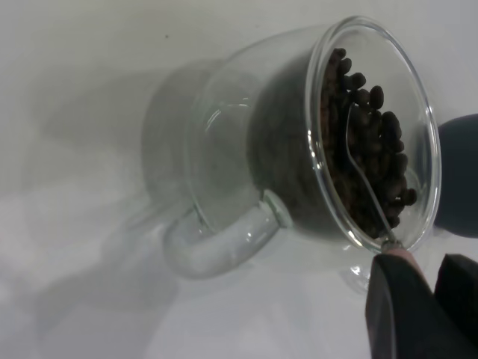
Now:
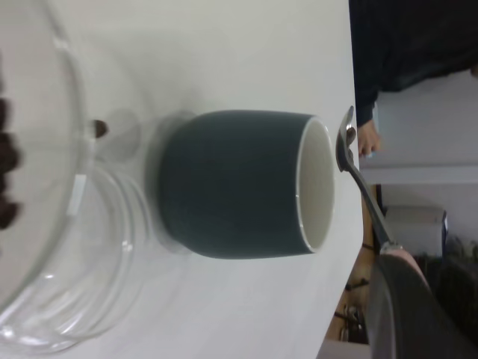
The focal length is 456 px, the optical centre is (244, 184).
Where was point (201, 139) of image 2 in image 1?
[453, 143]
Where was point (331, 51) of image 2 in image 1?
out of view
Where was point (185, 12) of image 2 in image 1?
[417, 46]
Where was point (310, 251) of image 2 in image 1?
out of view
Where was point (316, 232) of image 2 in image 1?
out of view
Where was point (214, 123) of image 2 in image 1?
[462, 129]
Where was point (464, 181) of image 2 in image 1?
out of view
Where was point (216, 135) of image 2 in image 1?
[467, 138]
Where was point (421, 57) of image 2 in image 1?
out of view
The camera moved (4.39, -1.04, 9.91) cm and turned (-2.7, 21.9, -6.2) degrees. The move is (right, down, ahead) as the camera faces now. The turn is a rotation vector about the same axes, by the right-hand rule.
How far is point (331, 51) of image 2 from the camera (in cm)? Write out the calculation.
In image 1: out of view, so can't triangulate
Depth ≈ 68.1 cm
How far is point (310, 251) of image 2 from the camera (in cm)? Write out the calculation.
In image 1: out of view, so can't triangulate
Depth ≈ 26.0 cm
